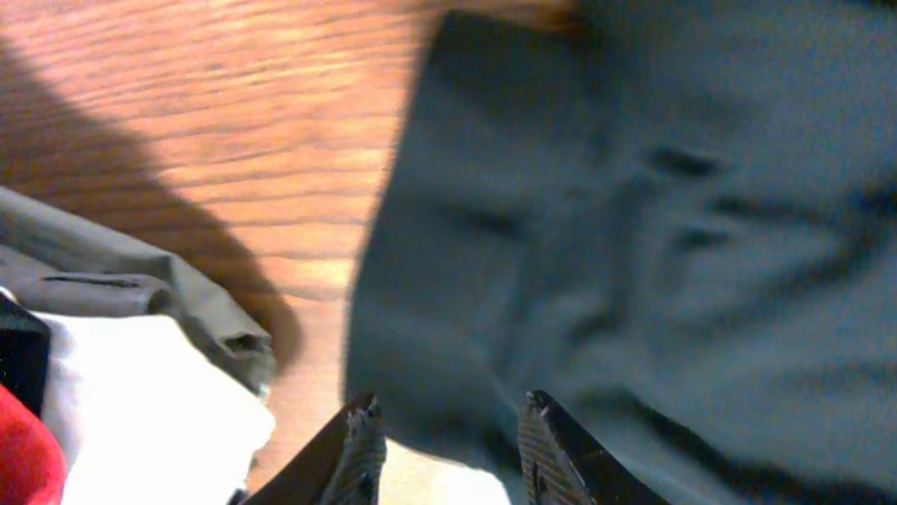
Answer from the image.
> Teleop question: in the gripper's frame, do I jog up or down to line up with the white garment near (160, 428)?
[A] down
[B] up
A
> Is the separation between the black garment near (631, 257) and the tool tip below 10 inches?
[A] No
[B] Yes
B
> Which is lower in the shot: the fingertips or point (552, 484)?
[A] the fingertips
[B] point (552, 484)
B
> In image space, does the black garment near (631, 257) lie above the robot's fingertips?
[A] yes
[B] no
A
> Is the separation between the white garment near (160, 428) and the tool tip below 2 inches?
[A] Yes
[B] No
B
